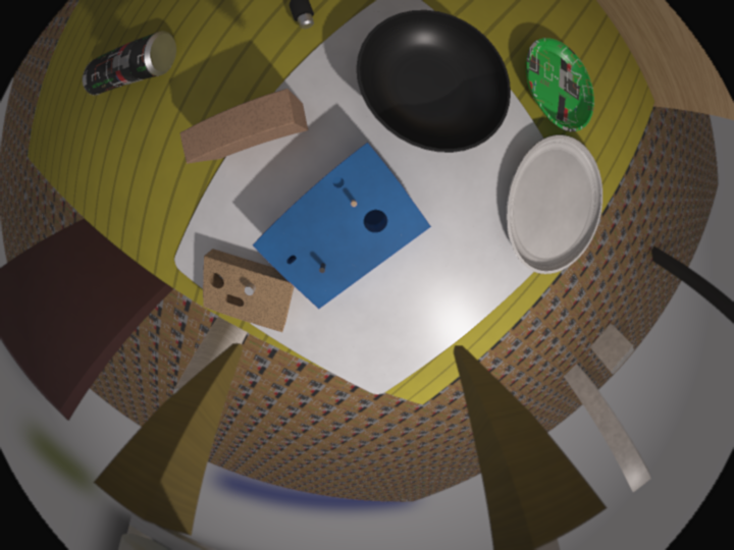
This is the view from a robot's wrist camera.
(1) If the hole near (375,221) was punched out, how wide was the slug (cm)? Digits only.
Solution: 2.2
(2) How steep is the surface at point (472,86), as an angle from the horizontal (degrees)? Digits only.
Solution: 34
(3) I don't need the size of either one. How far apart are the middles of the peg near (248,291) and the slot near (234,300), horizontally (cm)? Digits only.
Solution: 3.2
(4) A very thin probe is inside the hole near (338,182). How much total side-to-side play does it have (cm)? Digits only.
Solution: 1.0
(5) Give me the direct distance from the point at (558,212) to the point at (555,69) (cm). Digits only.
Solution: 18.5
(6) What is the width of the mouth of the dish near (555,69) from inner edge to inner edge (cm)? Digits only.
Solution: 11.2
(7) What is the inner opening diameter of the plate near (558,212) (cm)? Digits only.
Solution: 17.3
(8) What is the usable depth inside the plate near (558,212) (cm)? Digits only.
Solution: 1.2
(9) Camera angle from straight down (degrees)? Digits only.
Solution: 27
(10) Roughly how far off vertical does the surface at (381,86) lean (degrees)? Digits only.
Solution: 54
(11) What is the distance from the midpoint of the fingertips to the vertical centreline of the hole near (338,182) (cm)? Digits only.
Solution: 5.4
